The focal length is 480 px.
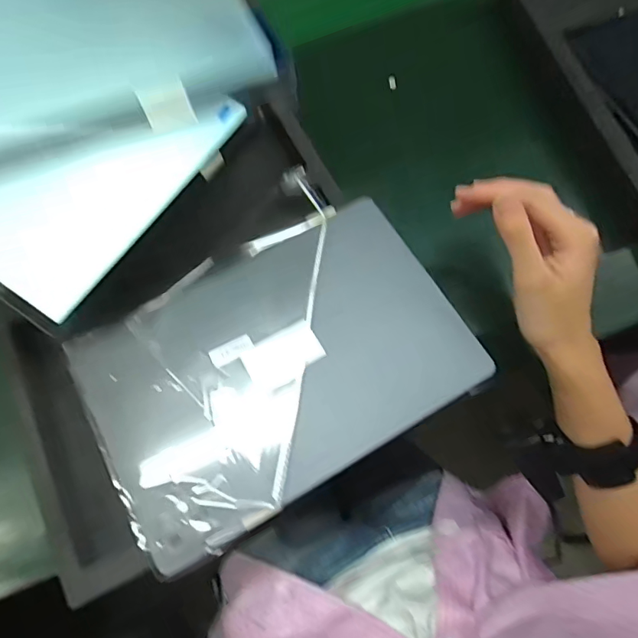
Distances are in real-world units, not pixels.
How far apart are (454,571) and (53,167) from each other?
19.46 inches

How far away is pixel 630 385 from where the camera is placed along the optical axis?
1.905ft

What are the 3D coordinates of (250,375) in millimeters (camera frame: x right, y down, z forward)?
(-47, 39, 330)

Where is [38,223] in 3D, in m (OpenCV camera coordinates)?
(-0.235, -0.080, 0.402)

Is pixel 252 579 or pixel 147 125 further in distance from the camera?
pixel 252 579

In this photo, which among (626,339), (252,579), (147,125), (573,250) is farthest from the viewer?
(626,339)

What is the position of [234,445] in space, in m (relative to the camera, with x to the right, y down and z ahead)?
(-0.056, 0.083, 0.315)

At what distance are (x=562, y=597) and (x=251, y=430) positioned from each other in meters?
0.23

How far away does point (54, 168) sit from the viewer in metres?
0.42

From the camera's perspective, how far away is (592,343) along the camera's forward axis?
0.33m

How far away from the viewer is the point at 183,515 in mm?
299

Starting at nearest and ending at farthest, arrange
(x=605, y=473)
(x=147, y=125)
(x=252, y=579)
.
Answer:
(x=605, y=473) → (x=147, y=125) → (x=252, y=579)

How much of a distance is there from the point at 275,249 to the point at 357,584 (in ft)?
0.99

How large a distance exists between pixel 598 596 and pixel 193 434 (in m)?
0.27

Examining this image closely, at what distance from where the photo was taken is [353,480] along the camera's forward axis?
0.56 meters

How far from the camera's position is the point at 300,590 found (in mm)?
434

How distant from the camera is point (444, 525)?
1.513ft

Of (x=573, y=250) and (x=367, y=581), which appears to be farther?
(x=367, y=581)

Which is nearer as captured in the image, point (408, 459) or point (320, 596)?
point (320, 596)

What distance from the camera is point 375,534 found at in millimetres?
471

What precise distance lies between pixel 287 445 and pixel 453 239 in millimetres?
287

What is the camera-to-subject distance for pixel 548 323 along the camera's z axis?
0.31 meters

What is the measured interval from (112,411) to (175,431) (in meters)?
0.05
